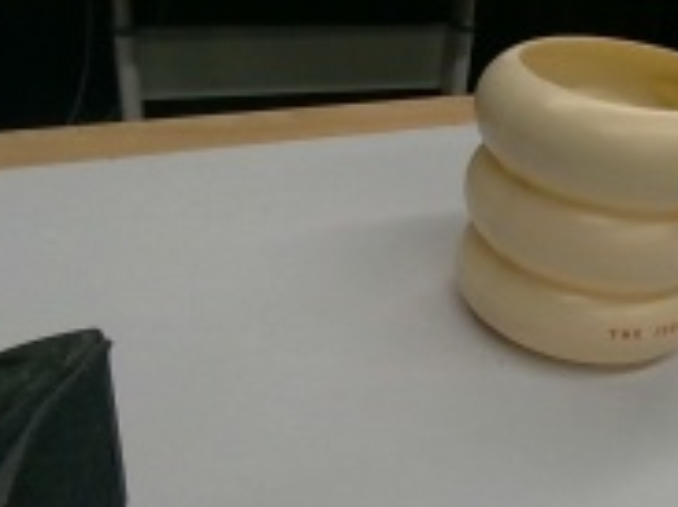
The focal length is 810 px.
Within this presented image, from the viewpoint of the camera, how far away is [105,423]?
85mm

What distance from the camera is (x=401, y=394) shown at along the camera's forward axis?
0.274 metres

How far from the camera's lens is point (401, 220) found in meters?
0.386

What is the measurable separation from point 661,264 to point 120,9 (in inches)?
59.50

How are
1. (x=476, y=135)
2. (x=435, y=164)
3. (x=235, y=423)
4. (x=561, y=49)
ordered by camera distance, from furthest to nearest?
(x=476, y=135) → (x=435, y=164) → (x=561, y=49) → (x=235, y=423)

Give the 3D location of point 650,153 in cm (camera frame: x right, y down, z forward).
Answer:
(9.6, -3.1, 24.2)

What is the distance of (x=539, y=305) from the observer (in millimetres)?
280

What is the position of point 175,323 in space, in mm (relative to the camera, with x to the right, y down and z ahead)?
(-59, 27, 305)

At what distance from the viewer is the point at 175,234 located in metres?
0.363

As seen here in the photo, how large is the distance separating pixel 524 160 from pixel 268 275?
0.122 meters

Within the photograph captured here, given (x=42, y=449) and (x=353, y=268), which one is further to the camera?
(x=353, y=268)

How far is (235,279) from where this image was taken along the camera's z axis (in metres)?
0.333

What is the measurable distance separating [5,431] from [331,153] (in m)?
0.390

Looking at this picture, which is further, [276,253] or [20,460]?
[276,253]

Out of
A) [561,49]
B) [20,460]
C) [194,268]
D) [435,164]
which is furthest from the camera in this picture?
[435,164]

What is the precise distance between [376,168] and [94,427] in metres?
0.365

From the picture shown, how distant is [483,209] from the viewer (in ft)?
0.943

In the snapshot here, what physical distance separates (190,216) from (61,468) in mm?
307

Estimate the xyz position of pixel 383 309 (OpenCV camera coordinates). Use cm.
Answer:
(1.8, 2.2, 32.0)

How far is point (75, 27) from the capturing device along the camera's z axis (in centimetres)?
164.8

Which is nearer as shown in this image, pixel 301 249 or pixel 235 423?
pixel 235 423

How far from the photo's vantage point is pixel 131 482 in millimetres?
236

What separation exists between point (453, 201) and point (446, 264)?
0.065 meters
